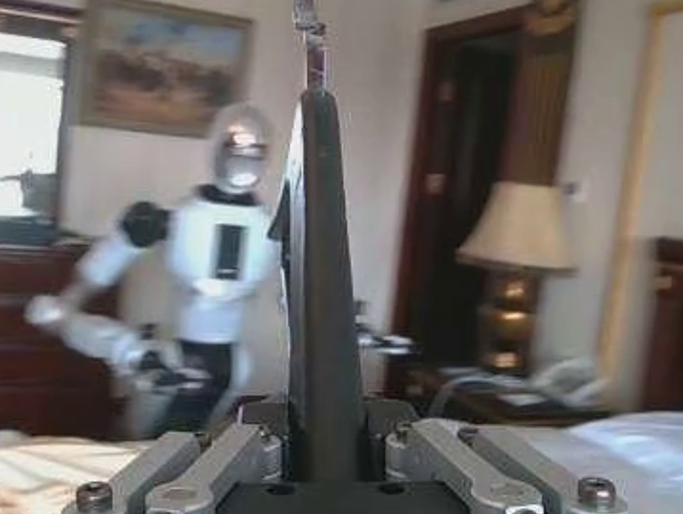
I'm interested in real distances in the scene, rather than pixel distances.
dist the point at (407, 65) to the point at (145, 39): 4.7 ft
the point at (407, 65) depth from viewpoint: 13.4 ft
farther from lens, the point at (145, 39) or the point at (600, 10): the point at (145, 39)
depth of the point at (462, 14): 12.4 ft
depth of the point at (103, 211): 11.5 ft
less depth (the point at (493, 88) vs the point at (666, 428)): the point at (666, 428)
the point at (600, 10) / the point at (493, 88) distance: 3.5 ft
